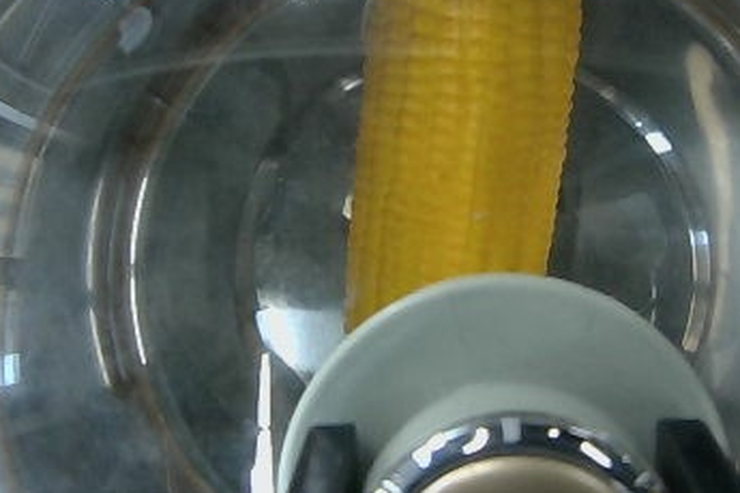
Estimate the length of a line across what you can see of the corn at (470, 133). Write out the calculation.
Physical size ≈ 4.9 cm
Endpoints: (360, 124), (567, 141)
Apparent size = sqrt((567 - 360)^2 + (141 - 124)^2) = 208 px
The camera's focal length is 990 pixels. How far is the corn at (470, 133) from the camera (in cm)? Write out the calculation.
Distance from the camera = focal length * physical size / apparent size = 990 * 4.9 / 208 = 23.3 cm
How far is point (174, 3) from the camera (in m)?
0.22
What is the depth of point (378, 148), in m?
0.23
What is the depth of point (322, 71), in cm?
27.2
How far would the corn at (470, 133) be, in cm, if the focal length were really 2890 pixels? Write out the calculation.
Distance from the camera = focal length * physical size / apparent size = 2890 * 4.9 / 208 = 68.1 cm
